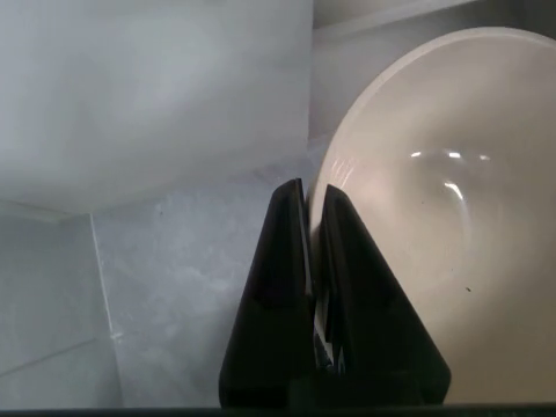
From the lens, point 235,276 is about 693mm away.
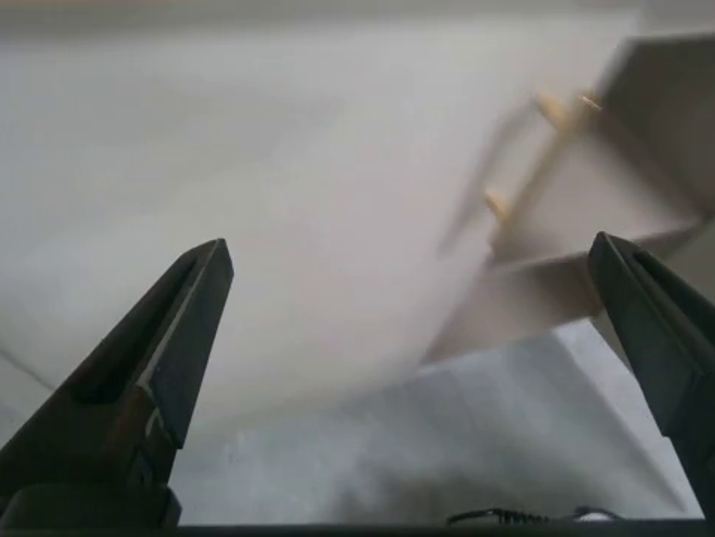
From the lens, point 466,490 is about 797mm away.
